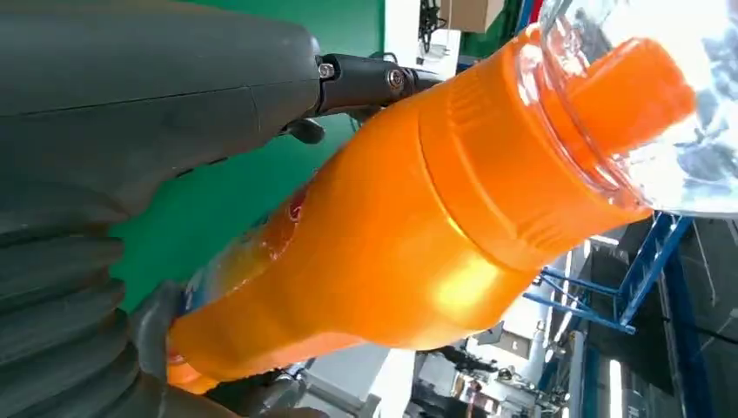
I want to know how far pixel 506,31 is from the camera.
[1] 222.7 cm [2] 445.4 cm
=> [1]
